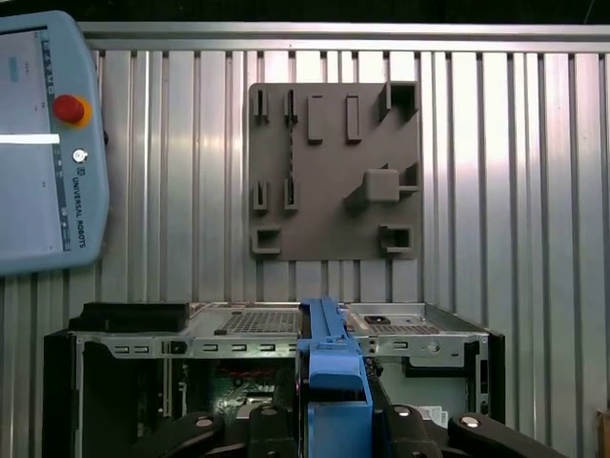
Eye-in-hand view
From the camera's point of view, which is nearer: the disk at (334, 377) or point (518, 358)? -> disk at (334, 377)
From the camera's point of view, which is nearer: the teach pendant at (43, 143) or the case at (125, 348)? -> case
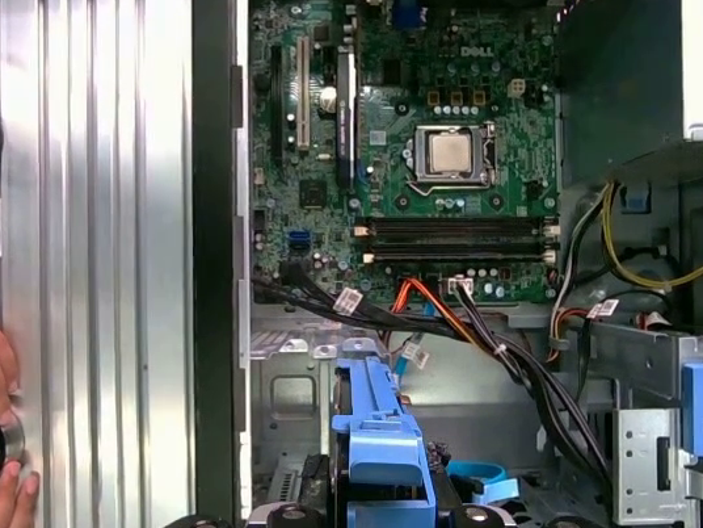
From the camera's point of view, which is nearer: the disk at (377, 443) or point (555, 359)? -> disk at (377, 443)
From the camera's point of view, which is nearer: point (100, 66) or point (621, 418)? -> point (621, 418)
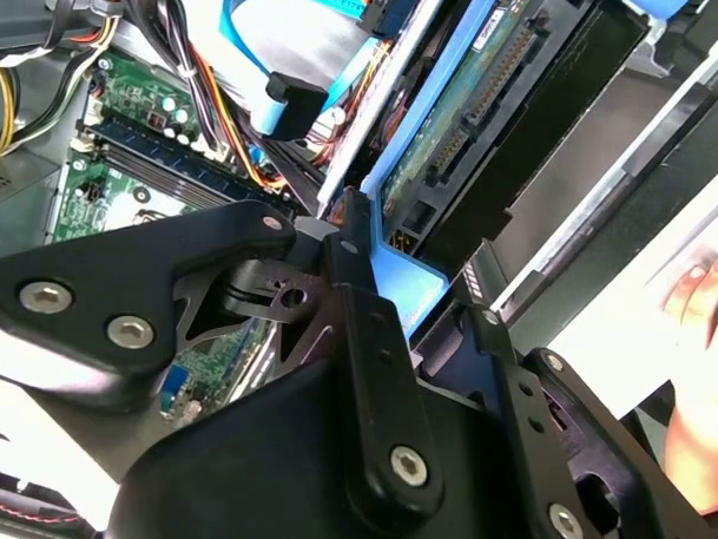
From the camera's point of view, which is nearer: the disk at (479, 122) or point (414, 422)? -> point (414, 422)
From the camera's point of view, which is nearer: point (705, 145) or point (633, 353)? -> point (705, 145)
